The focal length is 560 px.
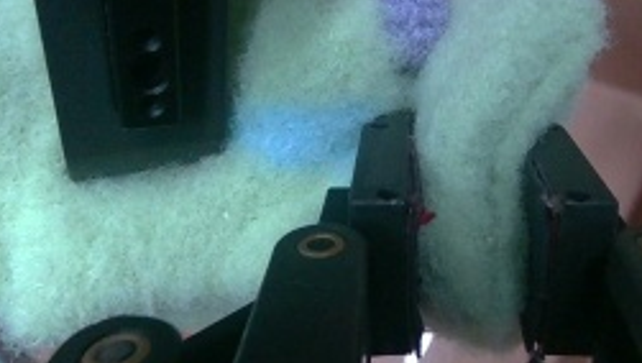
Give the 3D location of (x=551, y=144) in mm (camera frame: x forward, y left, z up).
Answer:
(83, -36, 6)

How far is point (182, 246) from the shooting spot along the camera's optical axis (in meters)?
0.098

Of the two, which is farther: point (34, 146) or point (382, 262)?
point (34, 146)

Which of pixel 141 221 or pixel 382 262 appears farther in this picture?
pixel 141 221

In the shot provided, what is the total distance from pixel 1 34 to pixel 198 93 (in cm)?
3.1

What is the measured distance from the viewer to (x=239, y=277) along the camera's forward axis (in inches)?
3.52

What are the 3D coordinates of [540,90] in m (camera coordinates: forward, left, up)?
(0.081, -0.034, 0.014)

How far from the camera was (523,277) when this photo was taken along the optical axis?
0.084m

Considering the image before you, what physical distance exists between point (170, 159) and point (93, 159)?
0.012m

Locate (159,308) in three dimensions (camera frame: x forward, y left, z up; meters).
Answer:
(0.101, 0.027, -0.021)

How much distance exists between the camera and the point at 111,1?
0.239ft

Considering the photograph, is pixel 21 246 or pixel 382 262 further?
pixel 21 246

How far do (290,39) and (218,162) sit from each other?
0.021 metres

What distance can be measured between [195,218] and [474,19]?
5.4 centimetres

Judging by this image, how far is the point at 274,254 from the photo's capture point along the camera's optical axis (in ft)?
0.226

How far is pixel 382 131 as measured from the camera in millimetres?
88

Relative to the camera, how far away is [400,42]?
87 mm

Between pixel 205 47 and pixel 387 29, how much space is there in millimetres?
28

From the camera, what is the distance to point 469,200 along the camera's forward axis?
0.084 m

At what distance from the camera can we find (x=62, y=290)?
95mm
